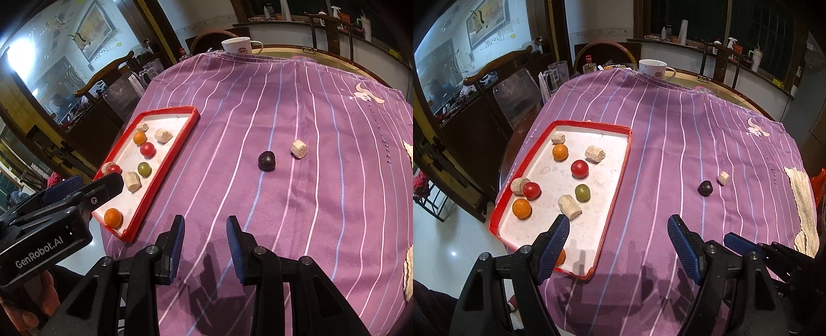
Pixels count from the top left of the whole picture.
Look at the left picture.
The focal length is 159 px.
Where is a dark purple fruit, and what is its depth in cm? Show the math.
Position in the image: (266, 160)
Endpoints: (265, 151), (267, 172)
Span in pixels = √((267 - 265)² + (172 - 151)²) = 21 px
Physical span ≈ 2.9 cm
Distance = focal length × physical span / span in pixels = 159 × 2.9 / 21 = 22.0 cm
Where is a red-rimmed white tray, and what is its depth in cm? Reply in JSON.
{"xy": [165, 165], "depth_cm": 26.2}
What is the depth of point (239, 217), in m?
0.20
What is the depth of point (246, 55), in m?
0.40
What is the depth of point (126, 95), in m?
0.69
